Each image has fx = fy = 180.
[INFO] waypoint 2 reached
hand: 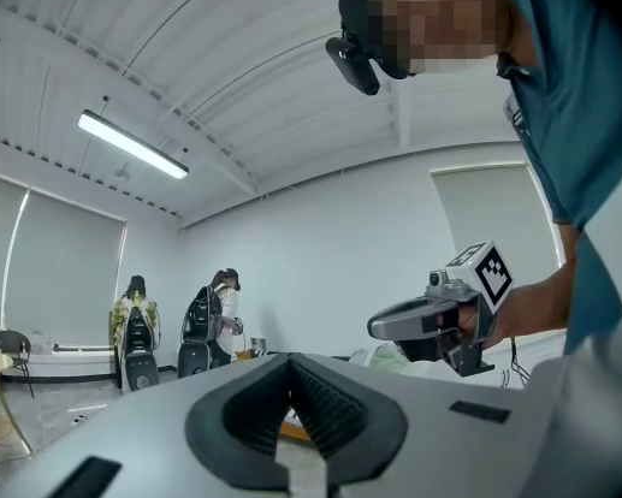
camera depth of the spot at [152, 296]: 2.3 meters
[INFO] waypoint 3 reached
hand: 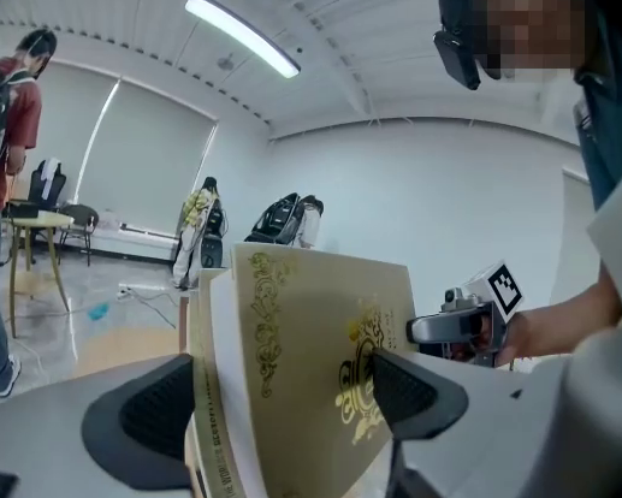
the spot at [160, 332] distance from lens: 0.6 meters
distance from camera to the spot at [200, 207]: 1.8 meters
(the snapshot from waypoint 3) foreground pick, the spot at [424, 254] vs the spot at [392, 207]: the spot at [424, 254]
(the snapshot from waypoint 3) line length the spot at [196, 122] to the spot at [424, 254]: 3.6 meters
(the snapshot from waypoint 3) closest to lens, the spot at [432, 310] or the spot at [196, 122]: the spot at [432, 310]
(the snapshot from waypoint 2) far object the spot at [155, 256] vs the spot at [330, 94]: the spot at [155, 256]
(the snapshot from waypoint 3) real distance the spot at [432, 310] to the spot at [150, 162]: 3.9 meters
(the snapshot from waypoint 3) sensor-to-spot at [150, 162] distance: 2.0 meters
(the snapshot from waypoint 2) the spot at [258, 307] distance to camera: 2.1 meters
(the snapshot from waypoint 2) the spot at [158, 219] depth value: 2.6 meters
